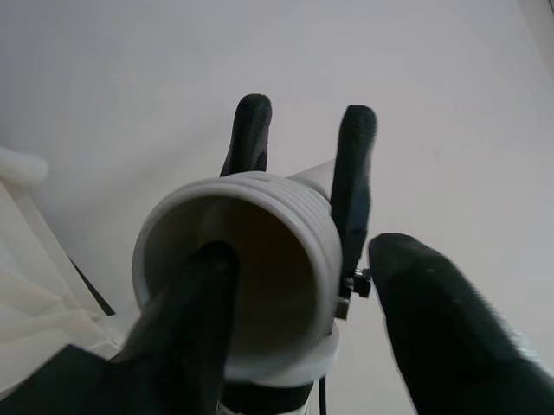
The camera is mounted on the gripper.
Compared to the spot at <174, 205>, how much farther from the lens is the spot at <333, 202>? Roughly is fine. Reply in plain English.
Around 55 mm, I think.

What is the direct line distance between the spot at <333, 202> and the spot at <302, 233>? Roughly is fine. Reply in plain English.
Looks like 63 mm.

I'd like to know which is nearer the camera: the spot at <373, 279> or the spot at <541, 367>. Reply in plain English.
The spot at <541, 367> is closest.

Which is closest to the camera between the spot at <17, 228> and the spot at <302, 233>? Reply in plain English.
The spot at <302, 233> is in front.

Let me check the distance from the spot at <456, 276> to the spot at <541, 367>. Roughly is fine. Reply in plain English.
Best guess: 21 mm.

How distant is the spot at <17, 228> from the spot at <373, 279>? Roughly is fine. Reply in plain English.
It comes to 482 mm.

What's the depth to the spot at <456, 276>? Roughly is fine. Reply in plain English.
Somewhere near 73 mm.

